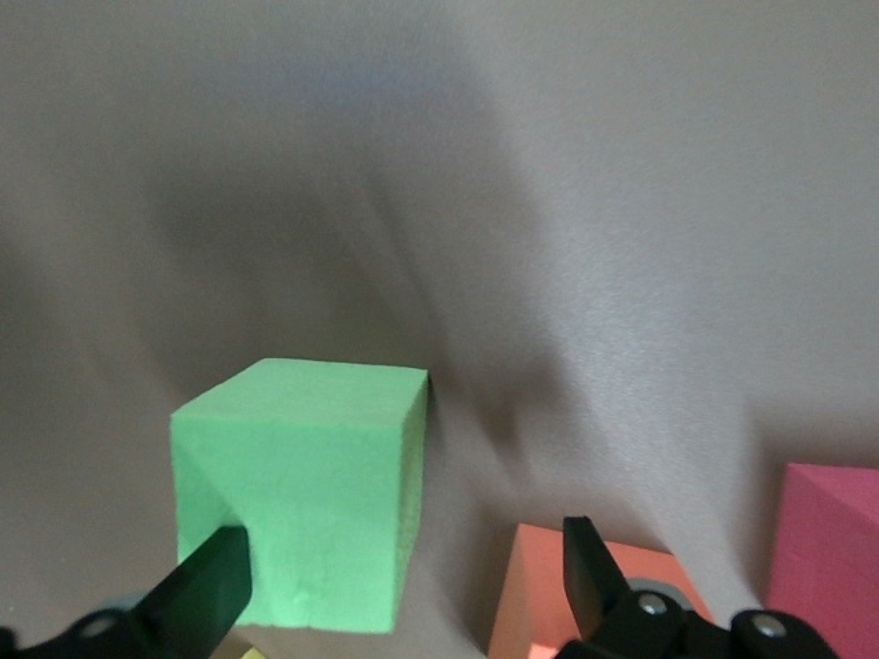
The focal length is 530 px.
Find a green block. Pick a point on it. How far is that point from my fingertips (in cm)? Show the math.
Where the fingertips would meet: at (407, 525), depth ≈ 16.4 cm
Green block: at (300, 452), depth ≈ 13.0 cm
Ahead = object depth - fingertip depth = 13.0 - 16.4 = -3.4 cm
Right of the fingertips ≈ -2.4 cm
Down from the fingertips ≈ -3.0 cm
Straight-line distance = √(ahead² + right² + down²) = √((-3.4)² + (-2.4)² + (-3.0)²) = 5.1 cm
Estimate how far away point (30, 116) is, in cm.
18.0
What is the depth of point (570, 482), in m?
0.190
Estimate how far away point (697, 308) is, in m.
0.177
